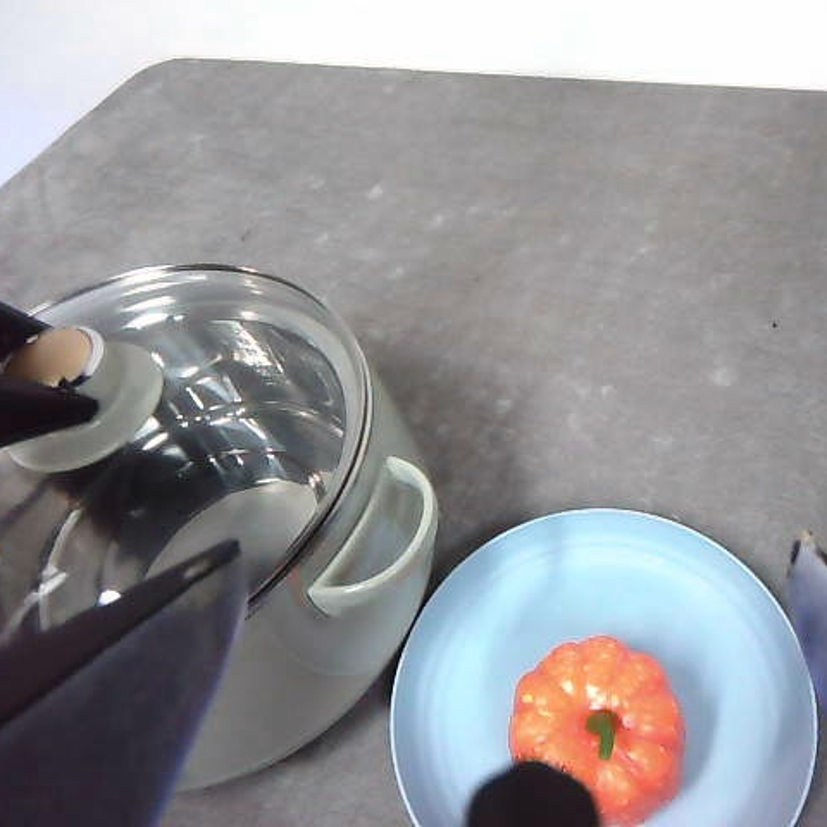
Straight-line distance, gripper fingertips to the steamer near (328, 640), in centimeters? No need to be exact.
Roughly 23 centimeters.
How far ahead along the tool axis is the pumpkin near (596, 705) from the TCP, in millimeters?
It's 148 millimeters.
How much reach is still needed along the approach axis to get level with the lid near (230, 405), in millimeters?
Roughly 314 millimeters.
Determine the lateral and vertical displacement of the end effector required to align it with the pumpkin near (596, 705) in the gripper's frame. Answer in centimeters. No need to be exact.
Go 3 centimeters right and 16 centimeters down.
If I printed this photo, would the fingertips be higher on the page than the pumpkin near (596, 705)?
Yep.
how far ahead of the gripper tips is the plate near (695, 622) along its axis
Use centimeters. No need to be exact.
Estimated 22 centimeters.
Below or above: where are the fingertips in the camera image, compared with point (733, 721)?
In the camera image, the fingertips are above point (733, 721).
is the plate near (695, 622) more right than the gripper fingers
yep
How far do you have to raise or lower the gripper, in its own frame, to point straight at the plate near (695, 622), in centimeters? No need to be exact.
Shift 17 centimeters down.
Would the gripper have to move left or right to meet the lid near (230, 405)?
Confirmed: left.
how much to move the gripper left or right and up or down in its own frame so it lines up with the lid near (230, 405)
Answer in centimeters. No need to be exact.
It's 17 centimeters left and 9 centimeters down.
